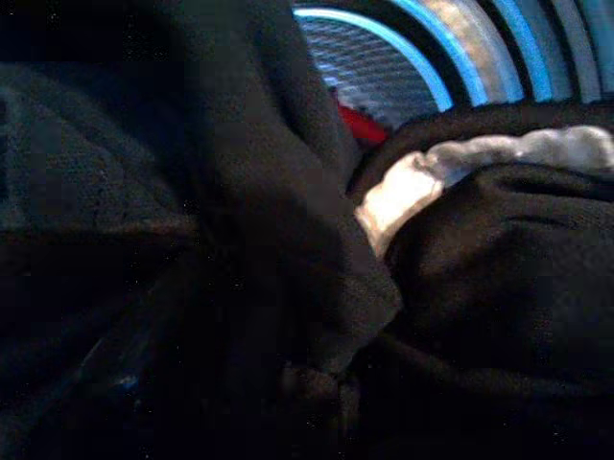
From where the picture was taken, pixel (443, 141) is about 7.5 cm away.
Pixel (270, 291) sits 7.5 cm from the camera.
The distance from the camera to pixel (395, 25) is 42.9 cm.
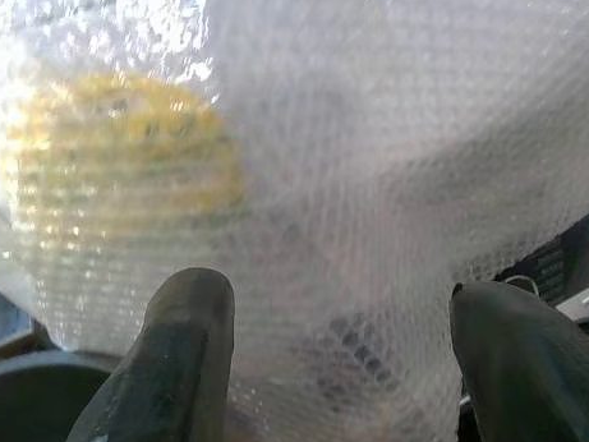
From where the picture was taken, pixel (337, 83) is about 17.9 cm away.
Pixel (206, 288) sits 8.9 cm from the camera.
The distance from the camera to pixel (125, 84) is 16.1 cm.
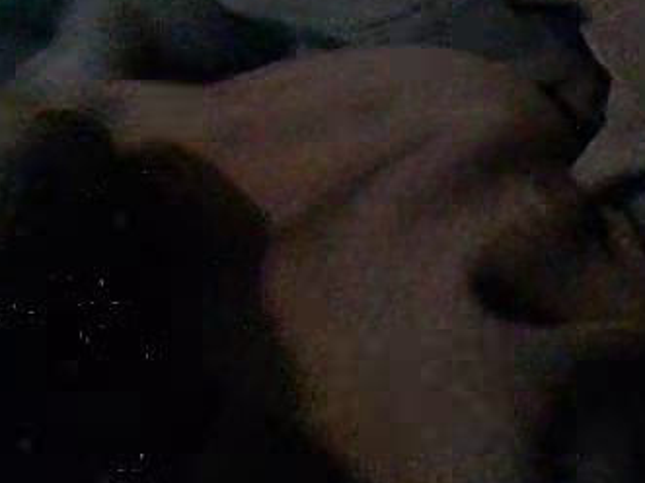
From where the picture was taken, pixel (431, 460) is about 7.1 cm away.
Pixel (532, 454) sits 6.9 cm from the camera.
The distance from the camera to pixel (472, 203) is 8.2 cm.
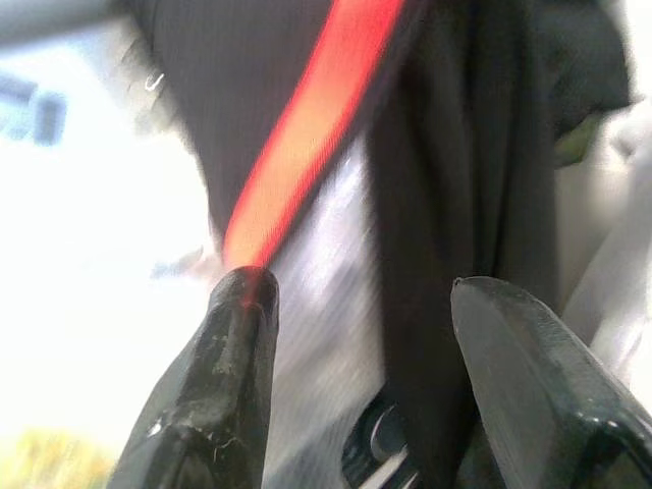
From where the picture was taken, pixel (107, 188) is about 18.6 cm away.
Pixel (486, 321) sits 8.4 cm from the camera.
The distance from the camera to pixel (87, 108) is 17.6 cm.
